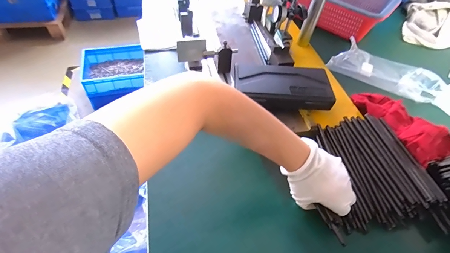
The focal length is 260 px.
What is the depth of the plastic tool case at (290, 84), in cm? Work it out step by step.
Edges: (234, 84), (332, 90)
True span ≈ 20.9 cm
Apparent span = √((332 - 234)² + (90 - 84)²) = 98 px
Distance = focal length · true span / apparent span = 260 · 20.9 / 98 = 55.4 cm
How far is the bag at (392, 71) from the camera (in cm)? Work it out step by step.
Edges: (339, 53), (436, 96)
True span ≈ 26.9 cm
Apparent span = √((436 - 339)² + (96 - 53)²) = 106 px
Distance = focal length · true span / apparent span = 260 · 26.9 / 106 = 66.0 cm
